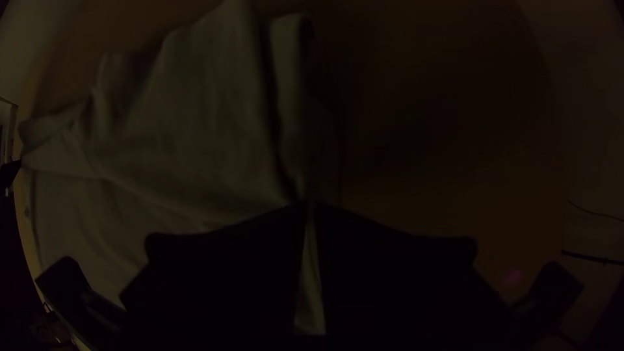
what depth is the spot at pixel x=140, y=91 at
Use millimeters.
The spot at pixel x=140, y=91 is at a depth of 123 mm.
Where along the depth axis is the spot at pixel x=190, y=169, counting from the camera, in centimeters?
The spot at pixel x=190, y=169 has a depth from the camera of 11.7 cm.
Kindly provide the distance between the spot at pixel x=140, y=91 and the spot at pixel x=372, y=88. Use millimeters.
The spot at pixel x=372, y=88 lies at a distance from the spot at pixel x=140, y=91 of about 163 mm.
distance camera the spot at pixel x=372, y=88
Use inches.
From the viewpoint of this photo, the spot at pixel x=372, y=88 is 5.4 in away.
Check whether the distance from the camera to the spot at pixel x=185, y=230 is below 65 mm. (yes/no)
no
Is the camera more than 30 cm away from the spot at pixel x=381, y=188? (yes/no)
no
